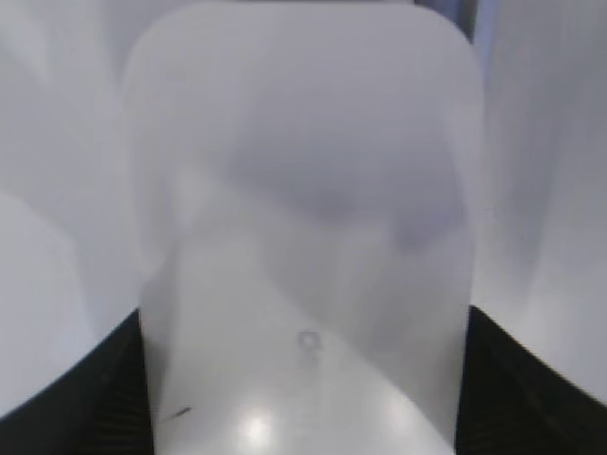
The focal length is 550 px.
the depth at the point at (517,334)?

The point at (517,334) sits about 18.0 centimeters away.

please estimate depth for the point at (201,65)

The camera is 9.1 centimeters from the point at (201,65).

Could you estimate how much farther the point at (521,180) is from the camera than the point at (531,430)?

About 7.6 centimeters further away.

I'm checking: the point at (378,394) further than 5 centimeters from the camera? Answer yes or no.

Yes.

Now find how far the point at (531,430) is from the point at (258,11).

Somewhere around 7.7 centimeters.

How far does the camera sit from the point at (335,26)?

It's about 9.1 centimeters away.

